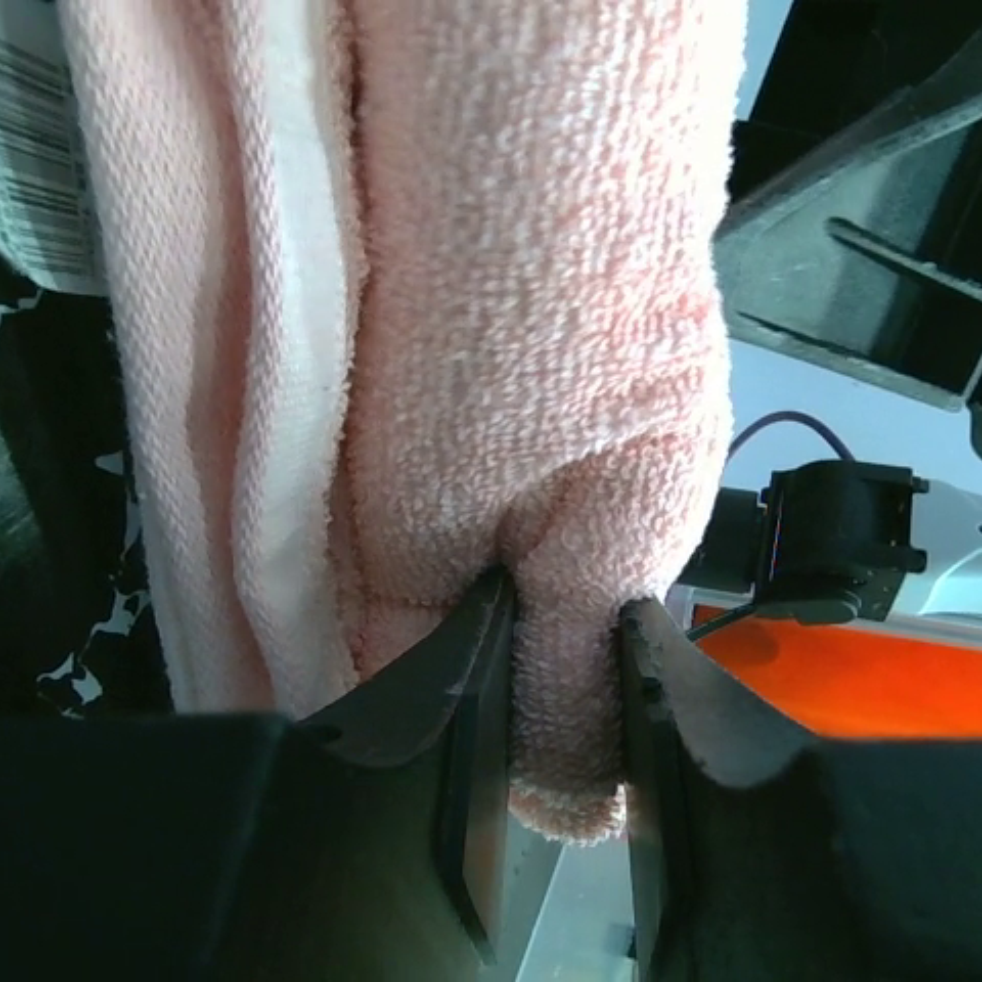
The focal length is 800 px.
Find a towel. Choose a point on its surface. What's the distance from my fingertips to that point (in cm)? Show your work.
Where the fingertips would meet: pixel (569, 602), depth ≈ 14.9 cm
Towel: pixel (420, 328), depth ≈ 10.9 cm
Forward = object depth - fingertip depth = 10.9 - 14.9 = -4.0 cm
Right of the fingertips ≈ -2.0 cm
Down from the fingertips ≈ -4.3 cm
Total distance = √(forward² + right² + down²) = √((-4.0)² + (-2.0)² + (-4.3)²) = 6.2 cm
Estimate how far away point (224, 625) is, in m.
0.118
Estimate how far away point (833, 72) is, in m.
0.193
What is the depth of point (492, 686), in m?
0.092
